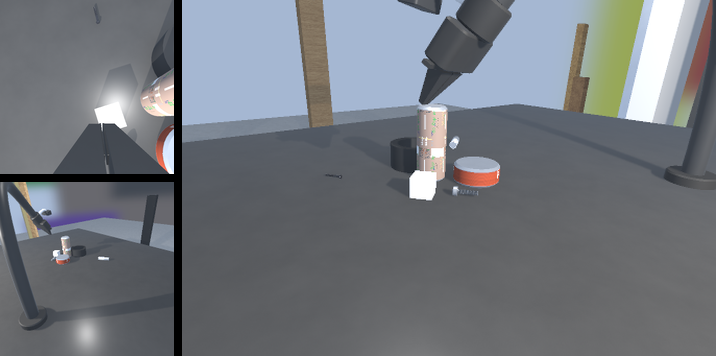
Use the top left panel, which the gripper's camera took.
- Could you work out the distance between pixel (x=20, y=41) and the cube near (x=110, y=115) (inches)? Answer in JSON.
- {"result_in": 8.0}
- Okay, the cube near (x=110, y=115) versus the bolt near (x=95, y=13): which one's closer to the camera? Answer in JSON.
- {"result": "cube"}
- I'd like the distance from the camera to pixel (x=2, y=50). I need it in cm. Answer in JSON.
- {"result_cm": 29.1}
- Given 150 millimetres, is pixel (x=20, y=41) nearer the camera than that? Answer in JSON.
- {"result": false}
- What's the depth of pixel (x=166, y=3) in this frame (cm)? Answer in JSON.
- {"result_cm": 29.3}
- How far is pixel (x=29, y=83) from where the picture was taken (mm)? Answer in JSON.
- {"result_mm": 278}
